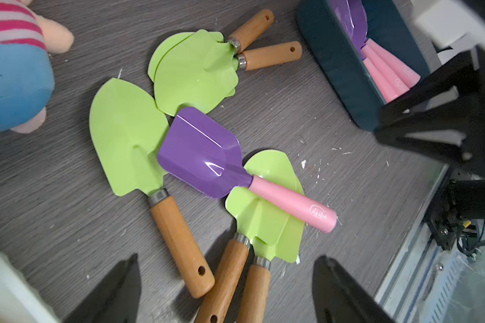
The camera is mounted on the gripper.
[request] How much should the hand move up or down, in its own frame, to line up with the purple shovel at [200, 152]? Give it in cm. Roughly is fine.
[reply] 6 cm down
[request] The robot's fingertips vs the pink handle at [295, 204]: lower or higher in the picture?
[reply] lower
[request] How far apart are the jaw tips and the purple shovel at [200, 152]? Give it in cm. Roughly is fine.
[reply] ~17 cm
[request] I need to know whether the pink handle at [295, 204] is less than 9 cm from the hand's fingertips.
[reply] no
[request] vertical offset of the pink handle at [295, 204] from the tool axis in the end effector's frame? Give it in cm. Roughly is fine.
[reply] 11 cm down
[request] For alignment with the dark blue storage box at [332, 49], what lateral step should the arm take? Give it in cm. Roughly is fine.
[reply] 15 cm right
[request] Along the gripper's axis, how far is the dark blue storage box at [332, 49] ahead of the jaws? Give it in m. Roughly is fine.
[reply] ~0.30 m
